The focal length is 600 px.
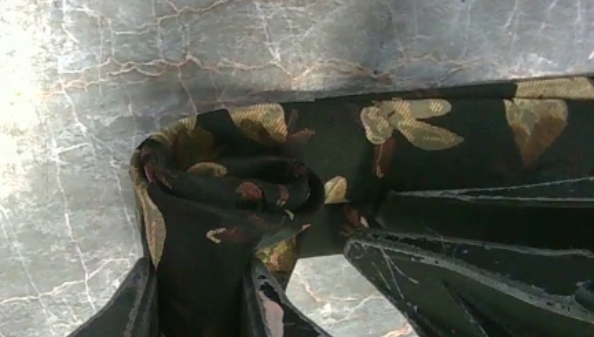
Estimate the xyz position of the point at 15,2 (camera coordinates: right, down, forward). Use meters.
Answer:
(-0.078, -0.046, 0.157)

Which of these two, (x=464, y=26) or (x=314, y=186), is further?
(x=464, y=26)

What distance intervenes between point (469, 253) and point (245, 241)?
0.198 ft

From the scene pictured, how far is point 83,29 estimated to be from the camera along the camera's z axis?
0.539 feet

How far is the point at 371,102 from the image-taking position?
0.186 m

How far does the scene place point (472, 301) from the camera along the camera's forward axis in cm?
15.5

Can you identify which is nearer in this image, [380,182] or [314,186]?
[314,186]

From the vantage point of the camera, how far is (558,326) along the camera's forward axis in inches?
5.38

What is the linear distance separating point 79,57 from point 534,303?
0.435 ft

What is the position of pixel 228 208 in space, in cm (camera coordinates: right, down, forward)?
(-1.5, 0.9, 13.0)

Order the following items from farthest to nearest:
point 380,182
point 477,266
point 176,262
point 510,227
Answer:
1. point 380,182
2. point 510,227
3. point 477,266
4. point 176,262

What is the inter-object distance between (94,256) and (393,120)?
10.4 cm

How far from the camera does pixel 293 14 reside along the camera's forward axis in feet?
0.585

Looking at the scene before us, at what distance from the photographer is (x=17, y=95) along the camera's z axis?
165 mm

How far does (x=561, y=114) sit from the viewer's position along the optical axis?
201 mm

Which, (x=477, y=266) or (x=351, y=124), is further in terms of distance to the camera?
(x=351, y=124)

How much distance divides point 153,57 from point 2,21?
0.043 m

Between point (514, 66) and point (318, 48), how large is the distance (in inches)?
2.55

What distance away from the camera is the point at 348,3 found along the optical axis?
182 millimetres

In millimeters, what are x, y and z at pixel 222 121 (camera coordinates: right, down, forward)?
(-21, -13, 162)

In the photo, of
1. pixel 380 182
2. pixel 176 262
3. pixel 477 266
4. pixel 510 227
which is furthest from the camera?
pixel 380 182

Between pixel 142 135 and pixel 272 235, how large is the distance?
65mm

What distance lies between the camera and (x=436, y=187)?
0.197 m
